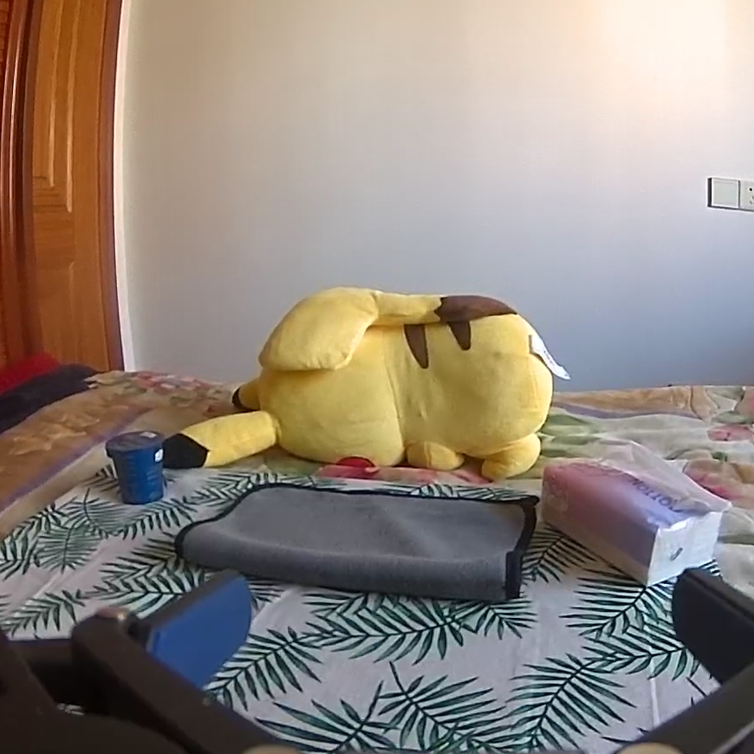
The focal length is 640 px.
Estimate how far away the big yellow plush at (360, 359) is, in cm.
77.8
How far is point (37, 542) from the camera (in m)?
0.49
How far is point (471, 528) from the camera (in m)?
0.55
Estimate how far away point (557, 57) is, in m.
1.47
